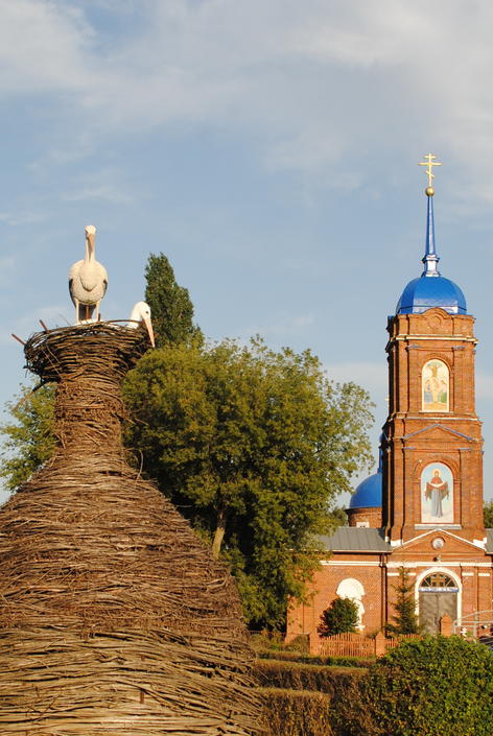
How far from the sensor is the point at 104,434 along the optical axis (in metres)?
7.06

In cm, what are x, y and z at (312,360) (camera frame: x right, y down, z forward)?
(237, -24, 3541)

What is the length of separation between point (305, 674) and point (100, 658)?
13068 mm

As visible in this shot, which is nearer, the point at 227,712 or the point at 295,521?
the point at 227,712

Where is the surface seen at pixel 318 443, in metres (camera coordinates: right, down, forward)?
(2.52, 2.66, 34.62)

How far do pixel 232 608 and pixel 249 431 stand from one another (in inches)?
1062

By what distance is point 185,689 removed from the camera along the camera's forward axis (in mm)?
6034

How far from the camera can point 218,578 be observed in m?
6.63

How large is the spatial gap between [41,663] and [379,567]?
36.5 m

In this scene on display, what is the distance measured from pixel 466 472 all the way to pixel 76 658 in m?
37.3

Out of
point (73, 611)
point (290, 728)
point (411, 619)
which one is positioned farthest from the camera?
point (411, 619)

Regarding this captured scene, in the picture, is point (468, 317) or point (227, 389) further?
point (468, 317)

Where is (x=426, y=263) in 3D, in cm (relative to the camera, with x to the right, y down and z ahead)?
(839, -482, 4637)

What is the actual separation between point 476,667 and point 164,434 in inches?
775

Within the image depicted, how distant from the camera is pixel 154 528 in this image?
6435 millimetres

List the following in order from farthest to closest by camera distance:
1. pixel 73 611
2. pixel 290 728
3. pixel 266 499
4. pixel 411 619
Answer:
pixel 411 619 → pixel 266 499 → pixel 290 728 → pixel 73 611

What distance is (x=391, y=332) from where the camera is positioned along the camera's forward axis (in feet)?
146

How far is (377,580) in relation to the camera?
41.0 m

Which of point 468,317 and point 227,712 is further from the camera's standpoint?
point 468,317

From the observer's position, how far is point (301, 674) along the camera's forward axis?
1820 centimetres

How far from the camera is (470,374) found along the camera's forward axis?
4273 centimetres

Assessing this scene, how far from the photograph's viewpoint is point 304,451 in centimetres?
3422

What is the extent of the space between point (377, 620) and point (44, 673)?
36.3 metres
